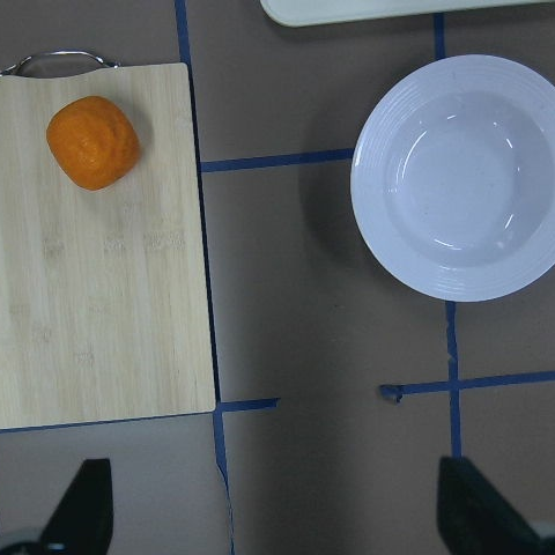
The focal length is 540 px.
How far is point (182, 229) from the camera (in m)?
0.507
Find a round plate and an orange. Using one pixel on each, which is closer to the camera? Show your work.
Round plate: pixel (471, 168), depth ≈ 51.4 cm
Orange: pixel (90, 135), depth ≈ 42.6 cm
Compare the depths: 42.6 < 51.4
Closer to the camera: orange
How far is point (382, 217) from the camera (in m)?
0.494
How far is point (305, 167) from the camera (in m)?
0.515
